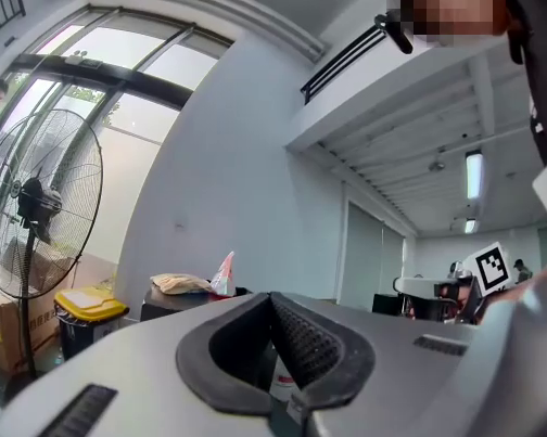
What's the camera depth reading for the point at (366, 191)? [metres]
Answer:
~2.56 m
How far off is the point at (285, 172) from whoever took this picture? [metres]
Answer:
~1.80 m
How much distance lies between the point at (187, 207) and the point at (285, 172), point to point? [metres]
Answer:
~1.10 m
The point at (394, 210) or the point at (322, 119): which one is nearer the camera?
Answer:
the point at (322, 119)
need distance the point at (366, 191) to the point at (394, 210)
[metres]
Answer:
~1.35 m
If I'm looking through this camera, how far away is the point at (132, 135)? [metres]
Answer:
~1.26 m
